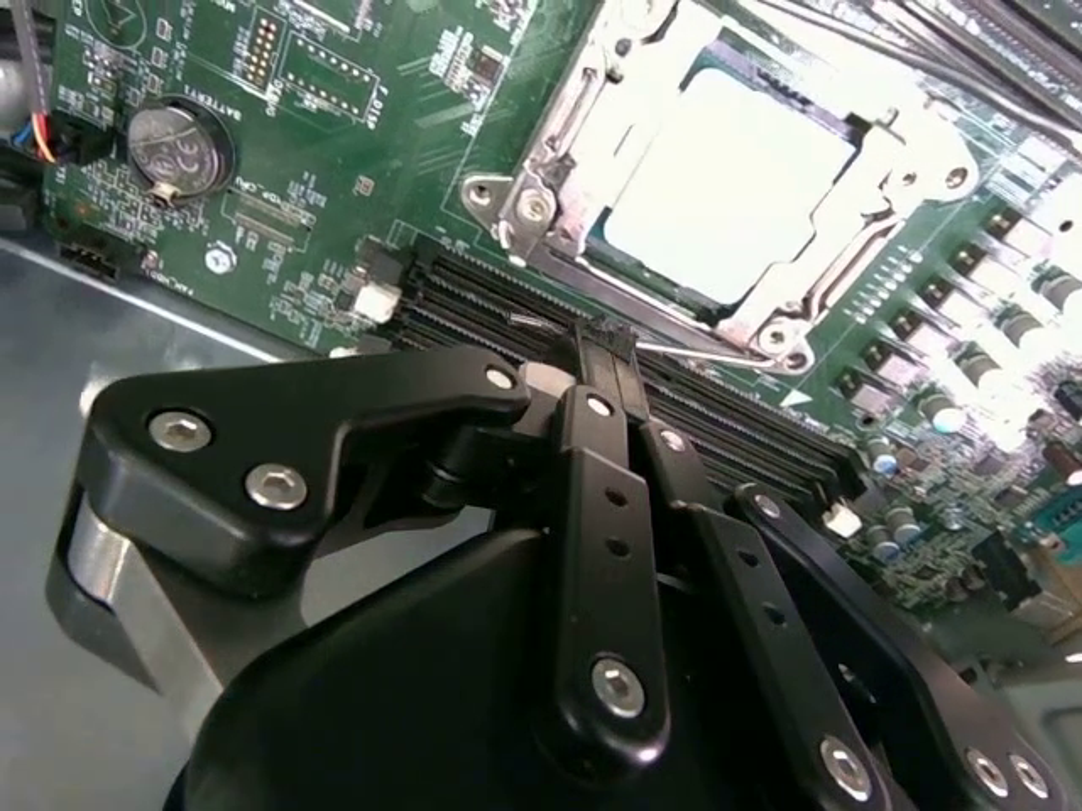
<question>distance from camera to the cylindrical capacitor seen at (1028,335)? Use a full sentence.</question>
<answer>The depth of the cylindrical capacitor seen at (1028,335) is 16.6 cm.</answer>
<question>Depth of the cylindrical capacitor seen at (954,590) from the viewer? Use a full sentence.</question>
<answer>The photo places the cylindrical capacitor seen at (954,590) at a depth of 22.6 cm.</answer>
